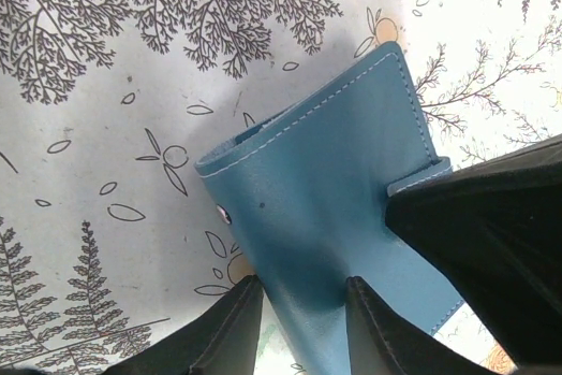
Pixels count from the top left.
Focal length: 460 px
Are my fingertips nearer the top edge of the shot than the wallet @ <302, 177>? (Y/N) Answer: N.
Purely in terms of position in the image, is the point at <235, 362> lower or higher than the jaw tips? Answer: Lower.
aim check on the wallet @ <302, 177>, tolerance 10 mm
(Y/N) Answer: N.
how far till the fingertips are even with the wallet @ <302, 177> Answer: 0.014 m.
